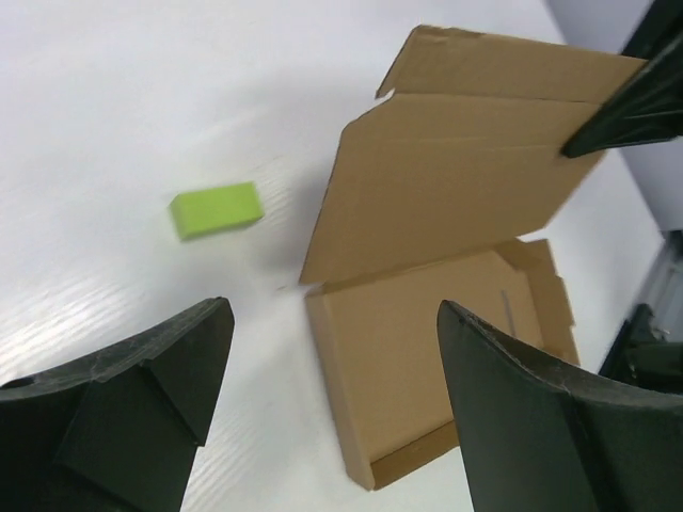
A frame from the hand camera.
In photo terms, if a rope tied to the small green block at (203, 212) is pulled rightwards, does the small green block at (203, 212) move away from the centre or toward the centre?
Toward the centre

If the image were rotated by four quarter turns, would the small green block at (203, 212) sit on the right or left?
Left

